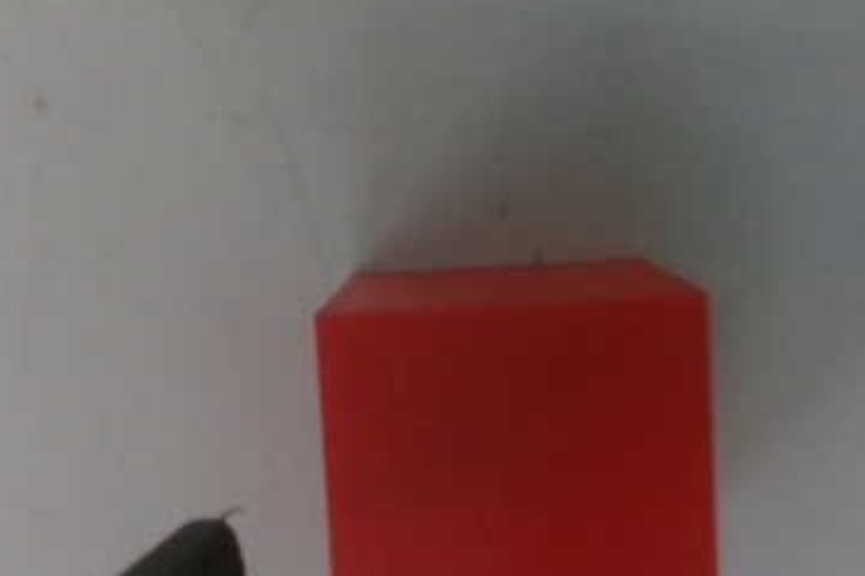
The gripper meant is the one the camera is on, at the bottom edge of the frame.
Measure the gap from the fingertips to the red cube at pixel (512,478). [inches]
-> 0.6 inches
